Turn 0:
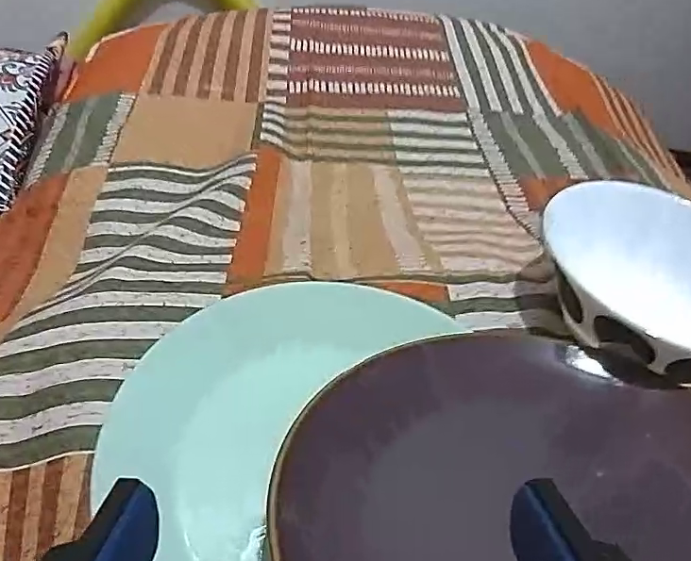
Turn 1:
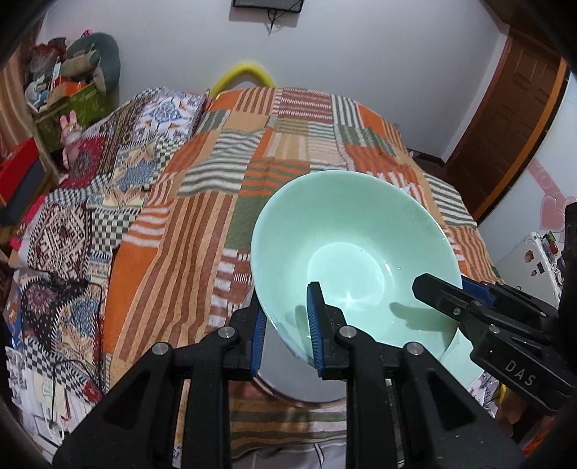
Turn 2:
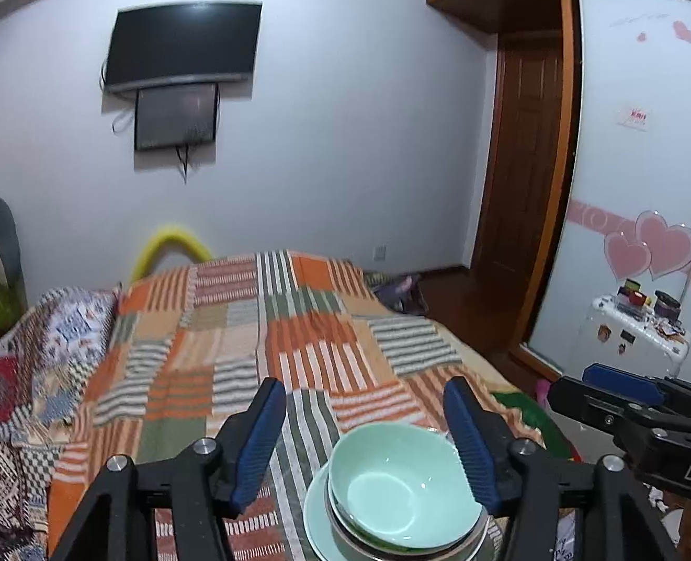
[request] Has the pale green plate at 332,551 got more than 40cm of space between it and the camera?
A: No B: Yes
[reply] A
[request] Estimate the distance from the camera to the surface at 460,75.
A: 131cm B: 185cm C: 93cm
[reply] B
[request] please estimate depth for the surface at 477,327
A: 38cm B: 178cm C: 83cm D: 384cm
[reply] B
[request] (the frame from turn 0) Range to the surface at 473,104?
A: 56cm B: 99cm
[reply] A
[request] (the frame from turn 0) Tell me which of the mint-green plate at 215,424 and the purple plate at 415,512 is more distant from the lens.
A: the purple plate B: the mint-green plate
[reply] B
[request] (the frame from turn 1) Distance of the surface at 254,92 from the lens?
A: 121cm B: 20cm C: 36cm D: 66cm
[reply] D
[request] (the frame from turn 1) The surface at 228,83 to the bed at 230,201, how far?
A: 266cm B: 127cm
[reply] B
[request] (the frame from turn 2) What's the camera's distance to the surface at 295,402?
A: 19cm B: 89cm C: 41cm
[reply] C
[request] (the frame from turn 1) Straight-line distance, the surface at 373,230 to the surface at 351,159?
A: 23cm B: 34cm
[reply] B
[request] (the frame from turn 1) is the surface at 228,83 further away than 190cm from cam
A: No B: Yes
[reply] A
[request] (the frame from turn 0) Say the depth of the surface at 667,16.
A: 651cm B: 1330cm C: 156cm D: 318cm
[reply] C
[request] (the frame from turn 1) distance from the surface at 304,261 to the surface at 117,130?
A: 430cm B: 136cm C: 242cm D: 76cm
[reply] D
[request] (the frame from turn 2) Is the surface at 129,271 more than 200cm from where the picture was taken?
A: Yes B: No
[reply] B
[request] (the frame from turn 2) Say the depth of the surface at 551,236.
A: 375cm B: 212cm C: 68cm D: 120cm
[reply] D
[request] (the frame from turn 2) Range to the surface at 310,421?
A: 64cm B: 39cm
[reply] B
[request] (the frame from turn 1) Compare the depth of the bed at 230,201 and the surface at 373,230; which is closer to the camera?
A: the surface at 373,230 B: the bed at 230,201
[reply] A
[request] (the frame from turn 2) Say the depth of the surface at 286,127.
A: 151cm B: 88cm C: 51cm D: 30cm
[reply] A
